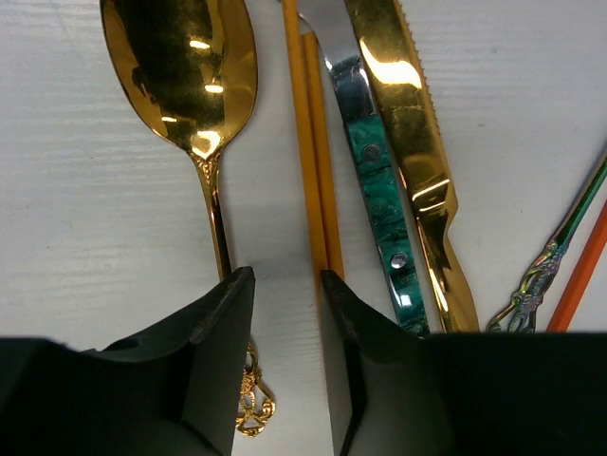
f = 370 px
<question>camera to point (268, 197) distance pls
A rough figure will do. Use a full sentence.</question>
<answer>Point (268, 197) lies at roughly 14 cm from the camera.</answer>
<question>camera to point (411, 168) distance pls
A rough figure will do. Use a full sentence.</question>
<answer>Point (411, 168) lies at roughly 14 cm from the camera.</answer>
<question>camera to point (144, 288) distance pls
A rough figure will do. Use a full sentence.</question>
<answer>Point (144, 288) lies at roughly 15 cm from the camera.</answer>
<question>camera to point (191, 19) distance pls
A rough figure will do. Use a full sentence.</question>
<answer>Point (191, 19) lies at roughly 10 cm from the camera.</answer>
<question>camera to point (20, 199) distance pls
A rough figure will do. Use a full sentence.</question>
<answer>Point (20, 199) lies at roughly 13 cm from the camera.</answer>
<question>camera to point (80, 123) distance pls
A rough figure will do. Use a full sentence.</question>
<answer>Point (80, 123) lies at roughly 12 cm from the camera.</answer>
